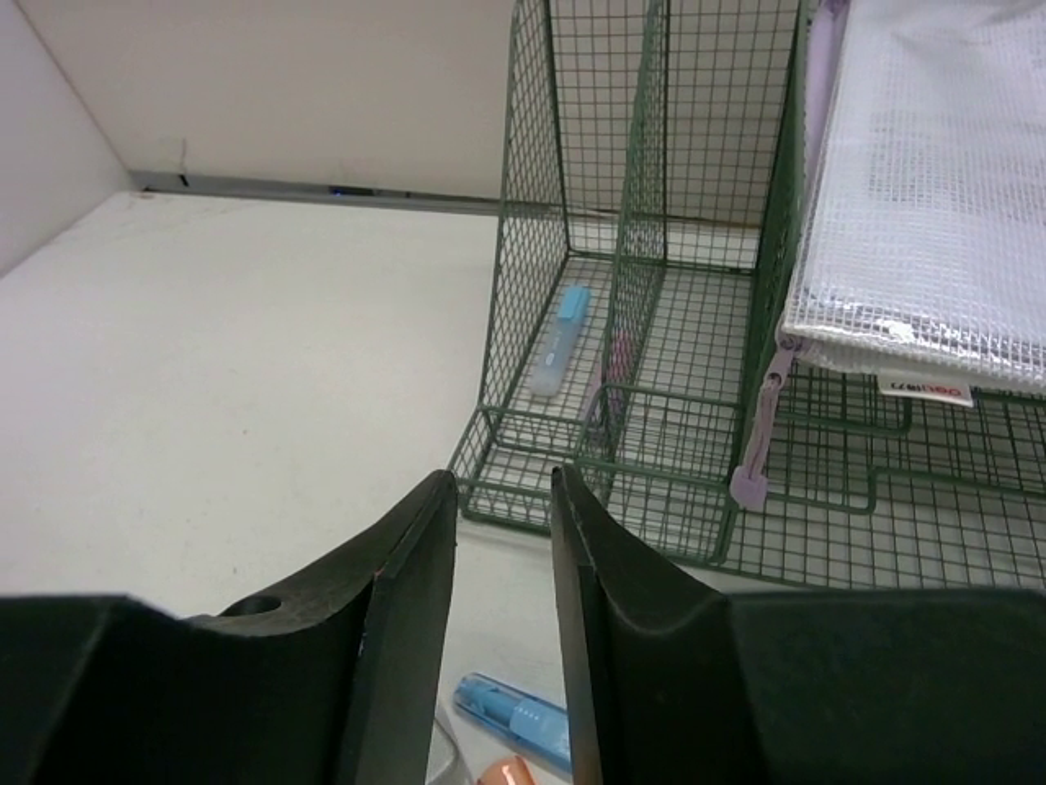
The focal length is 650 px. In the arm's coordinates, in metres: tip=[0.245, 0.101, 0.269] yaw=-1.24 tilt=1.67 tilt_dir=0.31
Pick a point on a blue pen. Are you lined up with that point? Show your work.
Blue pen: at (520, 718)
Going straight down, the gripper lands: below the picture
Gap right in the picture ≈ -0.030 m
Gap up in the picture ≈ 0.032 m
Picture right, in the arm's axes = (cos(yaw), sin(yaw)) = (cos(-1.24), sin(-1.24)) = (0.325, -0.946)
Picture up, in the arm's axes = (-sin(yaw), cos(yaw)) = (0.946, 0.325)
Move = gap right × picture right + gap up × picture up = -0.030 × (0.325, -0.946) + 0.032 × (0.946, 0.325) = (0.021, 0.039) m
Target = tip + move = (0.245, 0.101) + (0.021, 0.039) = (0.266, 0.140) m
Length of the move = √(0.021² + 0.039²) = 0.044 m
Lined up (within 0.02 m)? 0.044 ≥ 0.02, so no
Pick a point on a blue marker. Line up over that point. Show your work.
Blue marker: at (549, 368)
Going straight down, the gripper lands: below the picture
Gap right in the picture ≈ -0.004 m
Gap up in the picture ≈ 0.284 m
Picture right, in the arm's axes = (cos(yaw), sin(yaw)) = (cos(-1.24), sin(-1.24)) = (0.325, -0.946)
Picture up, in the arm's axes = (-sin(yaw), cos(yaw)) = (0.946, 0.325)
Move = gap right × picture right + gap up × picture up = -0.004 × (0.325, -0.946) + 0.284 × (0.946, 0.325) = (0.267, 0.096) m
Target = tip + move = (0.245, 0.101) + (0.267, 0.096) = (0.512, 0.197) m
Length of the move = √(0.267² + 0.096²) = 0.284 m
Already lined up (within 0.02 m)? 0.284 ≥ 0.02, so no
